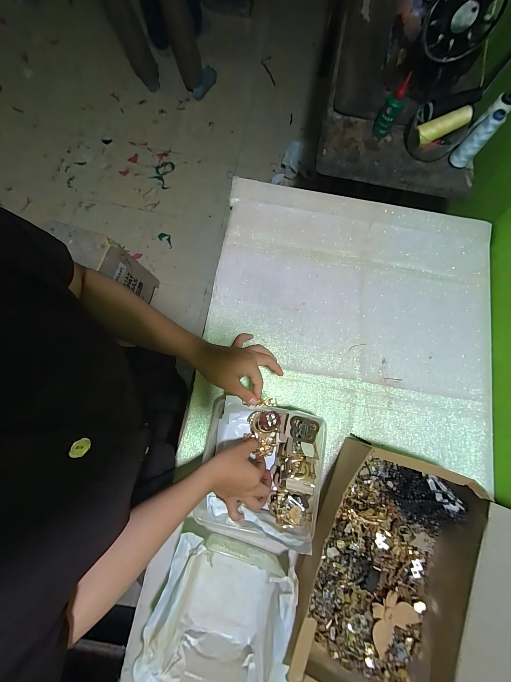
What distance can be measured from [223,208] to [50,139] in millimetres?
1083

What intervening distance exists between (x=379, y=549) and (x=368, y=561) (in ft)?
0.087

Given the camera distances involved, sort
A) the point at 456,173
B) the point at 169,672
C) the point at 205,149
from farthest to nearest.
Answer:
the point at 205,149 > the point at 456,173 > the point at 169,672

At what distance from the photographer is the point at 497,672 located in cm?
30.4

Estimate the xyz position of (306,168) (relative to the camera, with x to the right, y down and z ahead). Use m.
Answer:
(0.262, -0.886, 1.302)

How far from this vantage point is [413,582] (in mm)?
422

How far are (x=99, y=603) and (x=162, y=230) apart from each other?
1.481 metres

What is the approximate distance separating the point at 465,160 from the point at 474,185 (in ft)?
0.206

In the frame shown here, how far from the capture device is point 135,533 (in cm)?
29.3

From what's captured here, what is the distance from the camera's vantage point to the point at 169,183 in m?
1.446

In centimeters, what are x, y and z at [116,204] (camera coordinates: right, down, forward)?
(-78.1, -76.2, 141.5)

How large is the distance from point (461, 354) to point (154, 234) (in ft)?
4.714

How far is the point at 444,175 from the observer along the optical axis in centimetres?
60.8

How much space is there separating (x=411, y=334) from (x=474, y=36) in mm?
584

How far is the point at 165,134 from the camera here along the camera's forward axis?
1480 mm

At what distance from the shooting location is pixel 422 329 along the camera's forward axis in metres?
0.533

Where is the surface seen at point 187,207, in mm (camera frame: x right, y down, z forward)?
(-390, -758, 1440)

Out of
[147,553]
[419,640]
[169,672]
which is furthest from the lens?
[419,640]

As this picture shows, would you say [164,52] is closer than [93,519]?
No

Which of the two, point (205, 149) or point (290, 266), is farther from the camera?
point (205, 149)

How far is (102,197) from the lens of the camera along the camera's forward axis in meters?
1.410

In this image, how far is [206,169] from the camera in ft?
4.822

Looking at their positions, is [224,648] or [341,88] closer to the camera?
[224,648]
